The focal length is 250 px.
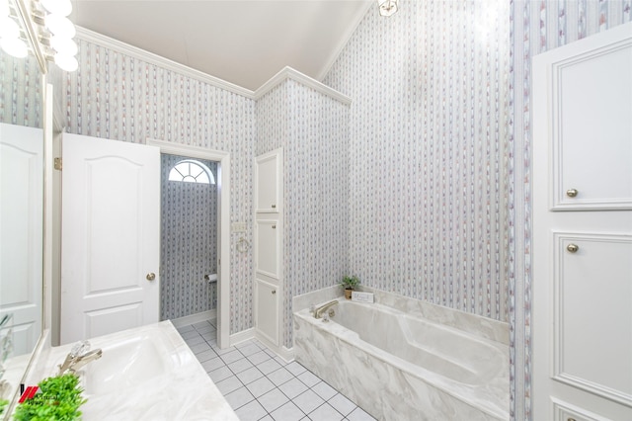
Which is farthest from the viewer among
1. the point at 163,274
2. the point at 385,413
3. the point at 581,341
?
the point at 163,274

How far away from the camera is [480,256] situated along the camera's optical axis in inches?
74.7

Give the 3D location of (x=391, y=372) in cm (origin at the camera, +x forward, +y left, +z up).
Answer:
(160, -49, -105)

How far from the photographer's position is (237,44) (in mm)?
2523

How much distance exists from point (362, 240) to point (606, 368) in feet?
6.63

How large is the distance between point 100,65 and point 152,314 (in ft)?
6.86

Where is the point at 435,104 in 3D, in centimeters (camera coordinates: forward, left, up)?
(215, -105, 93)

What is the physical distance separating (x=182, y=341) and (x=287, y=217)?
1359 millimetres

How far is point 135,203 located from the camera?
1950 millimetres

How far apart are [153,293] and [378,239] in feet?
6.91

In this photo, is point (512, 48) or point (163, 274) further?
point (163, 274)

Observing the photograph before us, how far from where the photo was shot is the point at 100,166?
1.82 metres

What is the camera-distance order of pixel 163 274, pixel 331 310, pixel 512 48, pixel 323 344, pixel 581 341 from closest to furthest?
pixel 581 341 → pixel 512 48 → pixel 323 344 → pixel 331 310 → pixel 163 274

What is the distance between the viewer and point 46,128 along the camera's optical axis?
3.54 ft

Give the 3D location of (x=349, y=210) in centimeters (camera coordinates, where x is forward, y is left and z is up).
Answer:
(293, -39, 1)

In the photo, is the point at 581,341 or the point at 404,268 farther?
the point at 404,268

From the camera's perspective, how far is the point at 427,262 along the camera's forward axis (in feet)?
7.20

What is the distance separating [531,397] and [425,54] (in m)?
2.51

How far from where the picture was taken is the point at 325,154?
8.95 feet

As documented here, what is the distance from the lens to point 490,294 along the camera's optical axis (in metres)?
1.85

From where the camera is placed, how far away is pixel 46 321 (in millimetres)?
1116

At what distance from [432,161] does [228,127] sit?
212 centimetres

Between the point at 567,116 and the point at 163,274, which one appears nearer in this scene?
the point at 567,116
